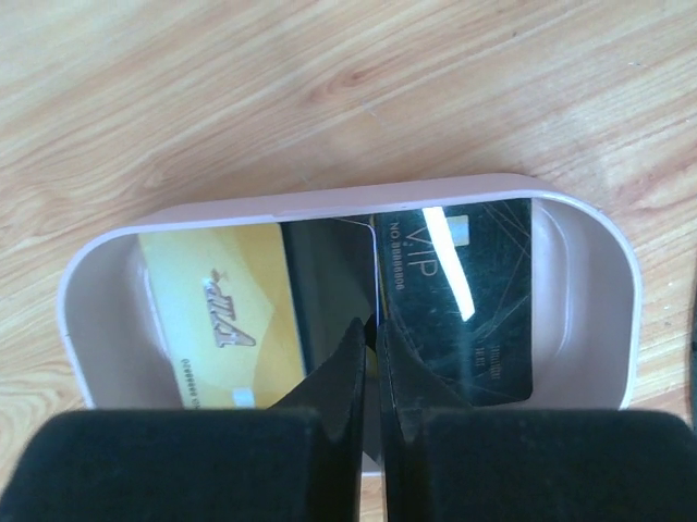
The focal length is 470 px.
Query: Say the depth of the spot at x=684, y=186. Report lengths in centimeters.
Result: 16.3 centimeters
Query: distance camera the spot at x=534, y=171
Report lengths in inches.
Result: 6.6 inches
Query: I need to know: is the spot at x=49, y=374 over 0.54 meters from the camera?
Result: no
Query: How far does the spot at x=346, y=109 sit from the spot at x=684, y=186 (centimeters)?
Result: 12.6 centimeters
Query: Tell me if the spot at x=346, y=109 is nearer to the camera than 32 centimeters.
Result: yes
